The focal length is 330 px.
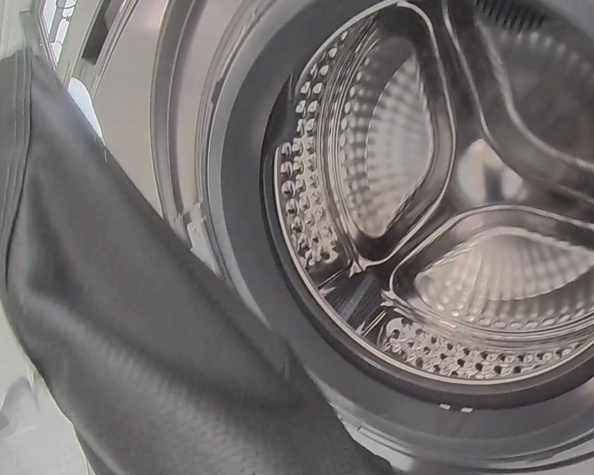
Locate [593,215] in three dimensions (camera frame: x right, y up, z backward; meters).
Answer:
(0.350, 0.045, -0.316)

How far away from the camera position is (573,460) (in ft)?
0.428

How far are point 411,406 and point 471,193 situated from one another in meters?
0.284

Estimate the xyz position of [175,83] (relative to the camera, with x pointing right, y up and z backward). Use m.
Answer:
(-0.095, 0.124, -0.254)

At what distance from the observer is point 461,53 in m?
0.370

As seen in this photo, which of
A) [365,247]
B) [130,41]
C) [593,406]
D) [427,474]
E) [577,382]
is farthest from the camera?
[365,247]

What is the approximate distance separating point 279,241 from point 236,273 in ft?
0.208

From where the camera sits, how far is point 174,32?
0.232 metres

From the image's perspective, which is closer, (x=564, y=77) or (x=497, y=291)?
(x=564, y=77)

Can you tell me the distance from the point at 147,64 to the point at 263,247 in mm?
188

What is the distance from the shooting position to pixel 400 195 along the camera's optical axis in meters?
0.478

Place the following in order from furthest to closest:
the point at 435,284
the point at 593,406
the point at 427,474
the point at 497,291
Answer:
the point at 435,284 → the point at 497,291 → the point at 427,474 → the point at 593,406

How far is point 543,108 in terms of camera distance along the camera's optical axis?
0.323 m

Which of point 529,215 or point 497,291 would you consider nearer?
point 529,215

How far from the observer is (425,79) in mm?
411

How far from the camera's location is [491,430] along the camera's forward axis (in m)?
0.181

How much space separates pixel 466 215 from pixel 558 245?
12.7 centimetres

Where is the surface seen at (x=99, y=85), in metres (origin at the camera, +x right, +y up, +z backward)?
(-0.212, 0.172, -0.329)

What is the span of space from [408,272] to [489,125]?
250 millimetres

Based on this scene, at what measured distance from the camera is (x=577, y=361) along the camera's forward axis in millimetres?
176

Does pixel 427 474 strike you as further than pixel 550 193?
No

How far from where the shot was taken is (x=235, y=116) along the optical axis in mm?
231

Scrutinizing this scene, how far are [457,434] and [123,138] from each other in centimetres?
40.8
